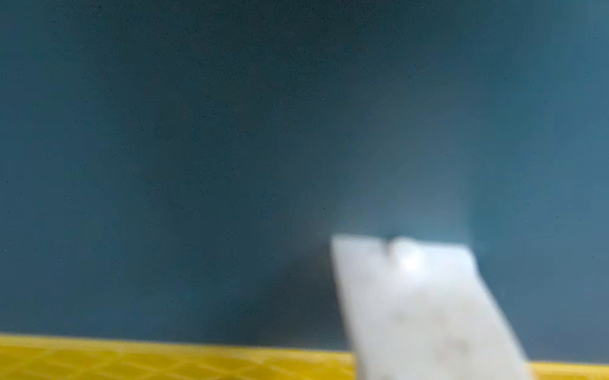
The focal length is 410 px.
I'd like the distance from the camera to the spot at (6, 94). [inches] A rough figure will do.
The scene depth at the spot at (6, 94) is 2 inches.
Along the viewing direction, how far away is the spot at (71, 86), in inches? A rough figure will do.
Looking through the camera, the spot at (71, 86) is about 2 inches away.
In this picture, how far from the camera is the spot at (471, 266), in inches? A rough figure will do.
From the lens, the spot at (471, 266) is about 2 inches away.
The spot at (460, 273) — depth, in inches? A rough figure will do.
The distance between the camera and the spot at (460, 273) comes out to 2 inches.
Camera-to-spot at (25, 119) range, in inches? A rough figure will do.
The estimated depth of the spot at (25, 119) from the camera is 2 inches.
